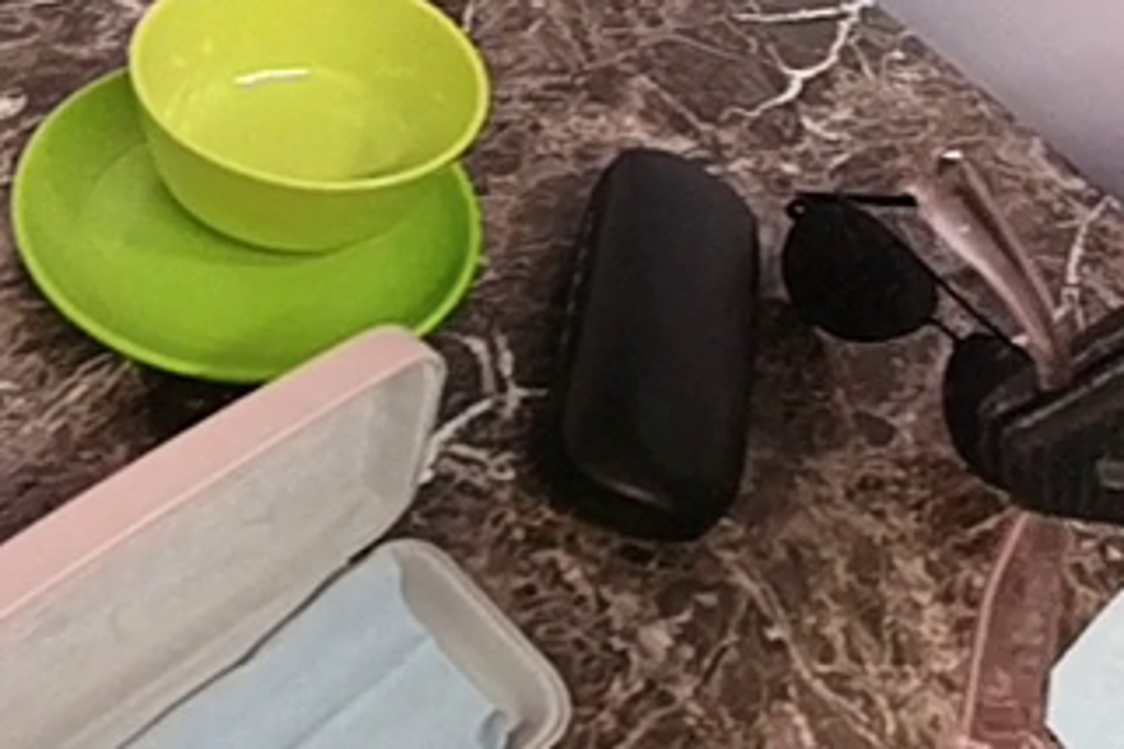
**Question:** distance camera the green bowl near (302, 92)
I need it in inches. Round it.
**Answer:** 15in.

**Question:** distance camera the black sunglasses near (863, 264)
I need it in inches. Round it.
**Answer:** 16in.

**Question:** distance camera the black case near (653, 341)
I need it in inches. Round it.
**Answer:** 14in.

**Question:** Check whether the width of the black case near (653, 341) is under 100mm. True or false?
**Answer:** True.

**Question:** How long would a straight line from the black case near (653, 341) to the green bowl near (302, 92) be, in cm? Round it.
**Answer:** 15cm.

